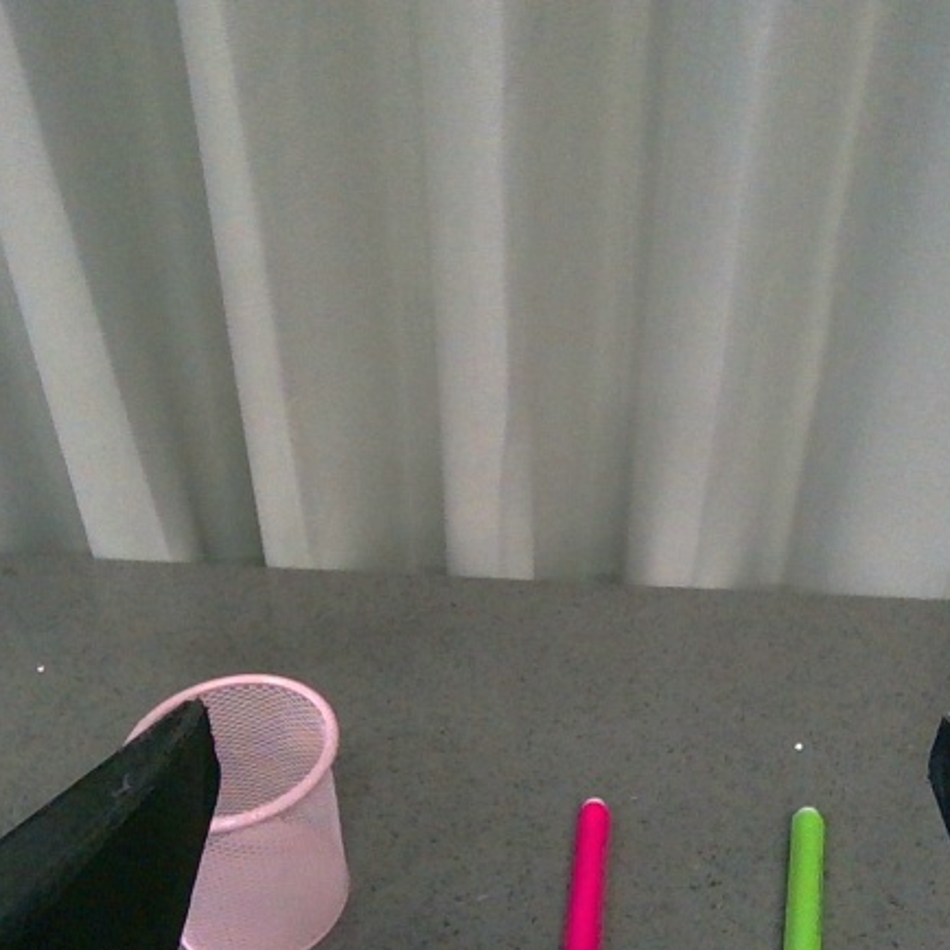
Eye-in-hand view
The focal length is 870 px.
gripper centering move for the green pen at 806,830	Right by 14.8 cm, then down by 27.0 cm.
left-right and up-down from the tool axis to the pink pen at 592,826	Right by 4.3 cm, then down by 27.4 cm.
